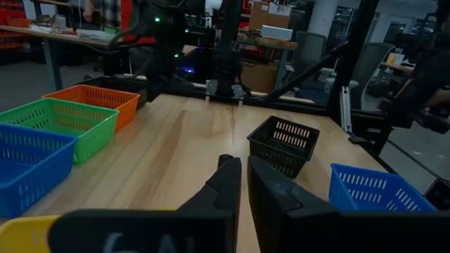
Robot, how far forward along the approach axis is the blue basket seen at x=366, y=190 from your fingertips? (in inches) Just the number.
8.6
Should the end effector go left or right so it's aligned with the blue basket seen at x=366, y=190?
right
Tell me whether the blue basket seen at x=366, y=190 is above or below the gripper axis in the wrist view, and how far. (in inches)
down by 6.5
